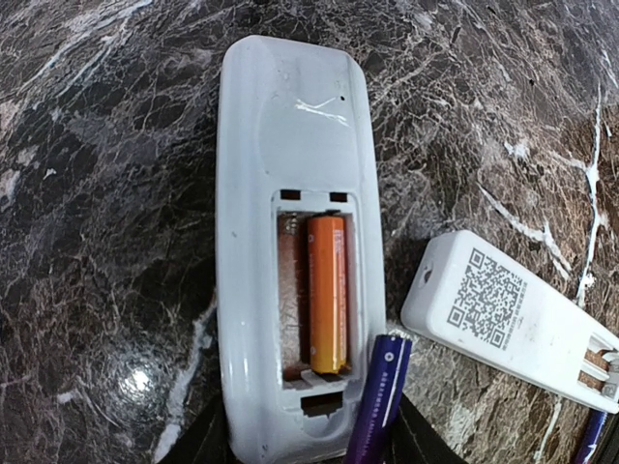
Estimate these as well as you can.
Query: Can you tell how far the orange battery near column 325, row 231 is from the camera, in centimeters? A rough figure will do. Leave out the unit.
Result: 9
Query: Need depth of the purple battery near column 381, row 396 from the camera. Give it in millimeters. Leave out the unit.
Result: 75
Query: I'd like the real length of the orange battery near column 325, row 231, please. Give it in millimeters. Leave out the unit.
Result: 42
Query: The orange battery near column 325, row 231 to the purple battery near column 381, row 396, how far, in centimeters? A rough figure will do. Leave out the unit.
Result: 5
